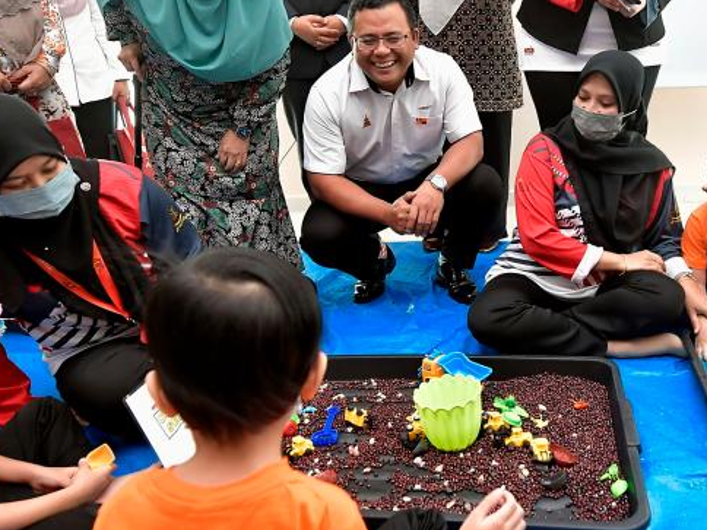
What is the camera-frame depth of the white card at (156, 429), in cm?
141.0
